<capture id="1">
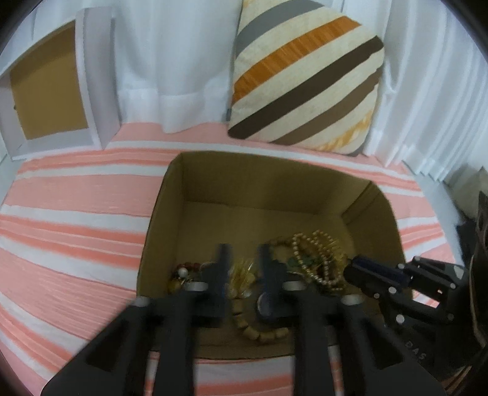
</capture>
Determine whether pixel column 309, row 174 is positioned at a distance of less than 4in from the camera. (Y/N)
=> N
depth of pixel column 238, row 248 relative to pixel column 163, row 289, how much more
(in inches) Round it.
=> around 3in
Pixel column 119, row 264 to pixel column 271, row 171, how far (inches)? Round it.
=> around 9in
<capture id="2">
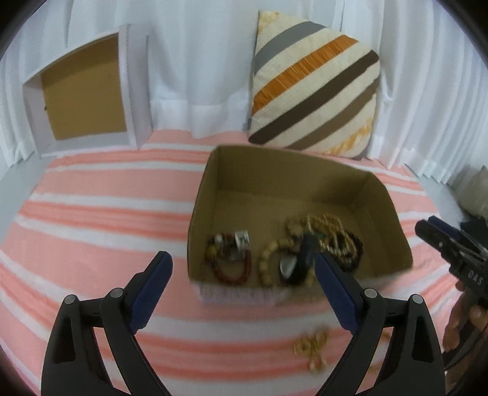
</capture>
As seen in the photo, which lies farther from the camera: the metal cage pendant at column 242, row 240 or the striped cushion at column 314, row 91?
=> the striped cushion
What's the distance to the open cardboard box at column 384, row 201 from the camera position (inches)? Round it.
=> around 10in
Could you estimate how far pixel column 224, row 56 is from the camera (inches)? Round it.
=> around 13in
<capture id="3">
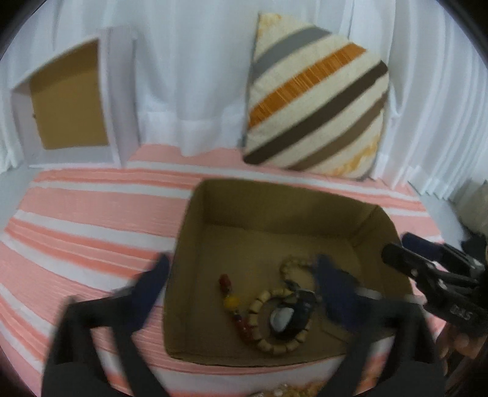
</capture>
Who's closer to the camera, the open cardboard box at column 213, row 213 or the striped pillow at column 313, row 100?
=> the open cardboard box
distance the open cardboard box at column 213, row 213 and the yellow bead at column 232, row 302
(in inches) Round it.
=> around 5in
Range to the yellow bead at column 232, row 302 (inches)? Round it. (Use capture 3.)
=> around 8in
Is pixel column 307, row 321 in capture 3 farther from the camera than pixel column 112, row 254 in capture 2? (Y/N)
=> N
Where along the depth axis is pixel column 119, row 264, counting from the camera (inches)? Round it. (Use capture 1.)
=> around 7in
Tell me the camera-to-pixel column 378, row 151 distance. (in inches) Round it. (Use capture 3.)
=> around 17in
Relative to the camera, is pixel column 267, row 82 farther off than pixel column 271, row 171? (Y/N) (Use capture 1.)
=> Y
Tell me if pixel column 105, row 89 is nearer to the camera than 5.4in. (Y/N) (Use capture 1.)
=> N
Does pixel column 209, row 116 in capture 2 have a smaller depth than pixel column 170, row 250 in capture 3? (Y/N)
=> N
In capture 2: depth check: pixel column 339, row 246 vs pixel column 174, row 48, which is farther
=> pixel column 174, row 48
